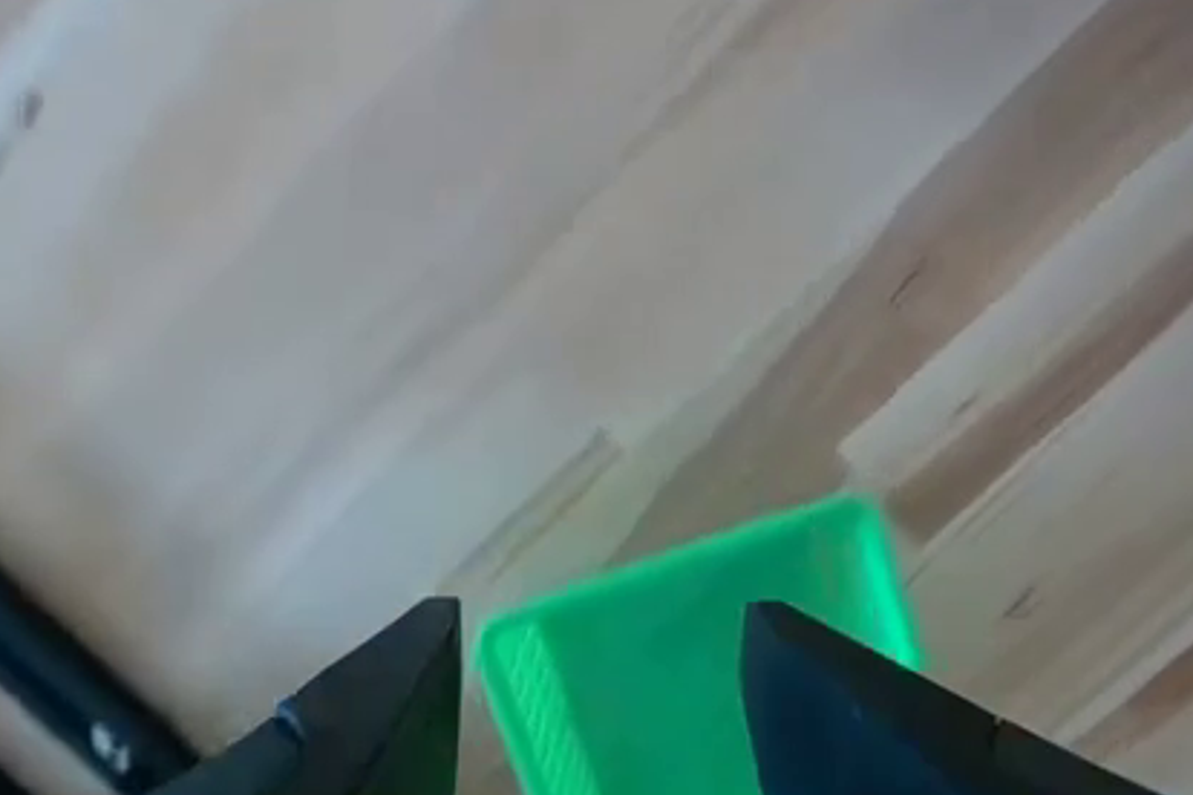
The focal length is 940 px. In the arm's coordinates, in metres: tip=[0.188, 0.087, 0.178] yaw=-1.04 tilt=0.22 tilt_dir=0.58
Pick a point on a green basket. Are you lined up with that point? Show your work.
Green basket: pixel (716, 738)
Going straight down, the gripper lands at: (575, 465)
Error right in the image ≈ 0.048 m
Error up in the image ≈ -0.094 m
Image right, in the arm's axes = (cos(yaw), sin(yaw)) = (cos(-1.04), sin(-1.04)) = (0.506, -0.862)
Image up, in the arm's axes = (-sin(yaw), cos(yaw)) = (0.862, 0.506)
Move = error right × image right + error up × image up = 0.048 × (0.506, -0.862) + (-0.094) × (0.862, 0.506) = (-0.057, -0.089) m
New position = tip + move = (0.188, 0.087) + (-0.057, -0.089) = (0.131, -0.002) m
Length of the move = √((-0.057)² + (-0.089)²) = 0.106 m
Lined up (within 0.02 m)? 0.106 ≥ 0.02, so no
